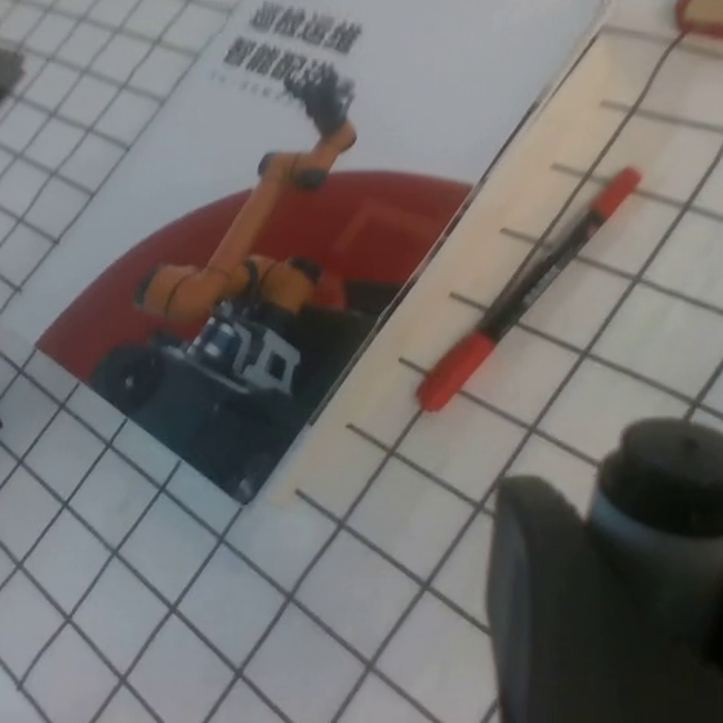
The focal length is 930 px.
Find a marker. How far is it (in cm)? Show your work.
Position in the image: (451, 373)
Endpoints: (421, 406), (630, 168)
Size in the image = √((630 − 421)² + (406 − 168)²) = 317 px
Real size ≈ 14.2 cm
Distance from the camera = focal length × real size ÷ size in the image = 930 × 14.2 ÷ 317 = 41.7 cm
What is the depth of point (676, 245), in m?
0.40
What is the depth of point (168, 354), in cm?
45.1
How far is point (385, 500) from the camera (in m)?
0.41
